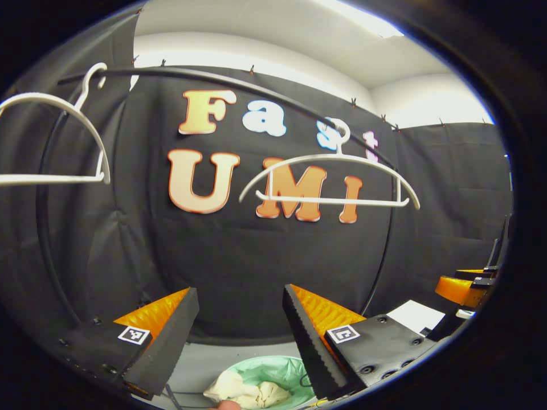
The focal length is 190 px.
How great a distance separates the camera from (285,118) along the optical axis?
0.844 meters

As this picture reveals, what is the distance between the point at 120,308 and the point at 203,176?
851mm

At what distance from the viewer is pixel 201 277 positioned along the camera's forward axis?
31.14 inches

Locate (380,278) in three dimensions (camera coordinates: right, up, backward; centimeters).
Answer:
(70.2, -50.8, -91.5)

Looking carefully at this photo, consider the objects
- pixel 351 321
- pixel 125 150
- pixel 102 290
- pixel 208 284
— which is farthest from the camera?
pixel 208 284

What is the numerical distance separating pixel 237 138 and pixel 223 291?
2.866ft

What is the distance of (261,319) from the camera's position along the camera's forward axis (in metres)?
0.878

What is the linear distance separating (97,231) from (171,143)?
0.570 m

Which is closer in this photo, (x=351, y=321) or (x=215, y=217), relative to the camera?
(x=351, y=321)

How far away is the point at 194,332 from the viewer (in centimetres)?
79.9

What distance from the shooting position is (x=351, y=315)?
3.44 inches

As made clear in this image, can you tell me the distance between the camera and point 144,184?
698 millimetres

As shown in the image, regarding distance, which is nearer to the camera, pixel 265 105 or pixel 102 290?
pixel 102 290

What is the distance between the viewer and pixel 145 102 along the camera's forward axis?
24.57 inches

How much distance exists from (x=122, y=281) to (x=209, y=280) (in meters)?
0.441

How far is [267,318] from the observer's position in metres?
0.883

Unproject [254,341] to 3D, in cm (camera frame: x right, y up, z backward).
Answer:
(-6.6, -101.8, -87.1)
